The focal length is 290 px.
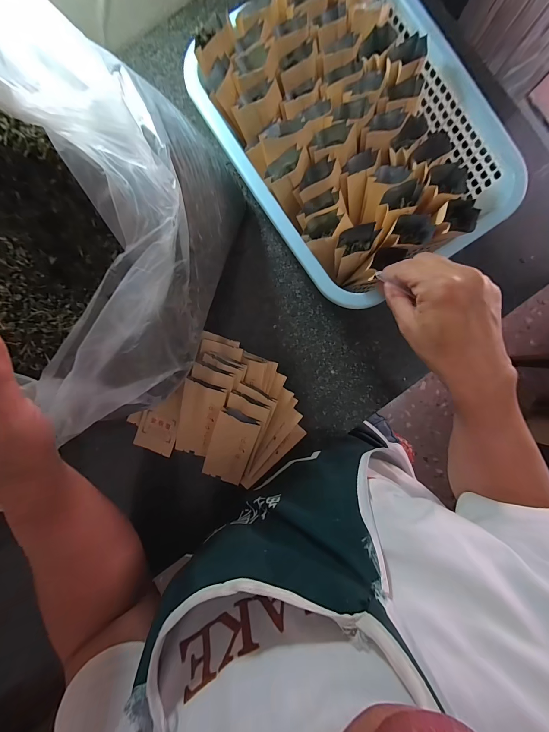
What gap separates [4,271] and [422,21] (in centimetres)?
49.6

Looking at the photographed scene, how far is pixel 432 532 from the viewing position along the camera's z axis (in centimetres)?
20.5

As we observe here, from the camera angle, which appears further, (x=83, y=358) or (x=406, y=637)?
(x=83, y=358)

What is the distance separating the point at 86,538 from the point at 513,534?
356 millimetres

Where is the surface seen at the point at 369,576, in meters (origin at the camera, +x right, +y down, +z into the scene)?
(0.062, 0.136, 0.186)

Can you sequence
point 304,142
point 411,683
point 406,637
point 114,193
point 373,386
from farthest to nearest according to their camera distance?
point 373,386, point 304,142, point 114,193, point 406,637, point 411,683

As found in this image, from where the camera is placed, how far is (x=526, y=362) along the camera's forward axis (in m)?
1.01

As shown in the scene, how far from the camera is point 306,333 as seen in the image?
0.39 meters

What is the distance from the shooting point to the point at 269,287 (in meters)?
0.39

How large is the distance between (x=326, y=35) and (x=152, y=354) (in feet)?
1.19

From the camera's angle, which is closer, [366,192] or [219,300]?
[366,192]

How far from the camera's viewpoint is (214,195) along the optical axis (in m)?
0.29

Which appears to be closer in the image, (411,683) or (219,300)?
(411,683)

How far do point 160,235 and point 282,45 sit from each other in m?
0.24

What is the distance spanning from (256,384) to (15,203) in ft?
0.94

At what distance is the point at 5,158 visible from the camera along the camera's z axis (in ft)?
0.77

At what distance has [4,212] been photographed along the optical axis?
0.26 m

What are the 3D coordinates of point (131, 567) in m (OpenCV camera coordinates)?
(-0.152, 0.214, 0.305)

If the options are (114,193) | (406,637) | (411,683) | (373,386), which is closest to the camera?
(411,683)

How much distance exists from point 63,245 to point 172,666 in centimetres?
36.4

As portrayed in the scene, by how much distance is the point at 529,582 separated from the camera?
0.565 feet

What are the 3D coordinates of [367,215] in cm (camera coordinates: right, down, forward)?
(10.2, -16.4, 31.4)

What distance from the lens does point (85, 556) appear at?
0.26 m
